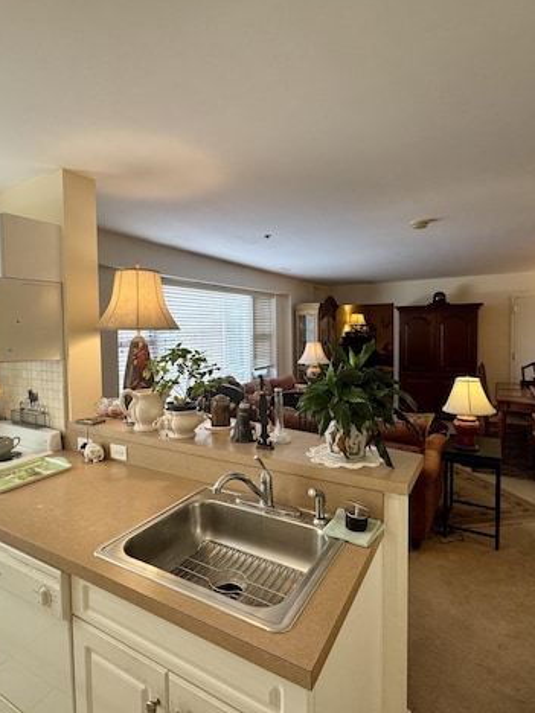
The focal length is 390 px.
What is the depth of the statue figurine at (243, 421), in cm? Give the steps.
Edge pixels: (241, 403), (244, 443)
Actual size ~ 18.5 cm
Size in the image = sqrt((244 - 241)**2 + (443 - 403)**2) = 40 px
Depth = focal length * actual size / size in the image = 390 * 18.5 / 40 = 180.4 cm
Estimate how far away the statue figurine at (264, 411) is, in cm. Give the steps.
Edge pixels: (263, 376), (266, 447)
Actual size ~ 31.2 cm
Size in the image = sqrt((266 - 263)**2 + (447 - 376)**2) = 71 px
Depth = focal length * actual size / size in the image = 390 * 31.2 / 71 = 171.4 cm
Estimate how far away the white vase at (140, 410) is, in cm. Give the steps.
Edge pixels: (143, 388), (143, 431)
Actual size ~ 22.4 cm
Size in the image = 431 - 388 = 43 px
Depth = focal length * actual size / size in the image = 390 * 22.4 / 43 = 203.2 cm
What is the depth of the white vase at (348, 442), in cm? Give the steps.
Edge pixels: (323, 434), (366, 447)
Actual size ~ 17.1 cm
Size in the image = sqrt((366 - 323)**2 + (447 - 434)**2) = 45 px
Depth = focal length * actual size / size in the image = 390 * 17.1 / 45 = 148.2 cm
